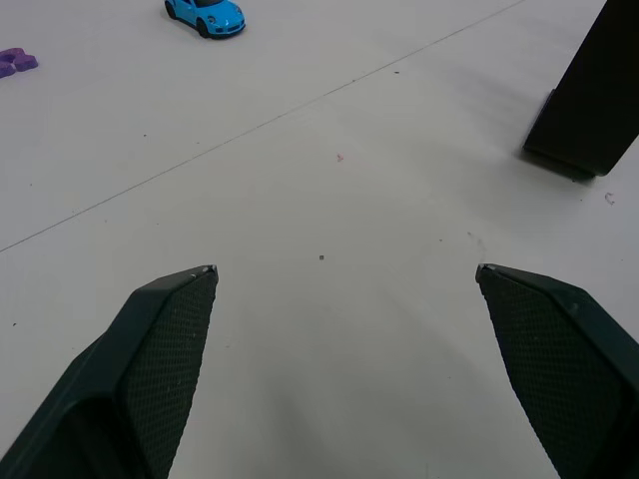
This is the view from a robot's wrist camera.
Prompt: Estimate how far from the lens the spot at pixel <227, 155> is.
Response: 26.6 cm

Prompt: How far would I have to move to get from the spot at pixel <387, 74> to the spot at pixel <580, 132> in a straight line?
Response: 16.2 cm

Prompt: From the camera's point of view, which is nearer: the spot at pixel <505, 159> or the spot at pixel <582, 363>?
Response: the spot at pixel <582, 363>

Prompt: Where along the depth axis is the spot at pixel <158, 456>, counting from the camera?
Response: 6.6 cm

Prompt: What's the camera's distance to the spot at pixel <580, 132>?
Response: 23.9 cm

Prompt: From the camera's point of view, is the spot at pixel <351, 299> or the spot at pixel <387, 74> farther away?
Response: the spot at pixel <387, 74>

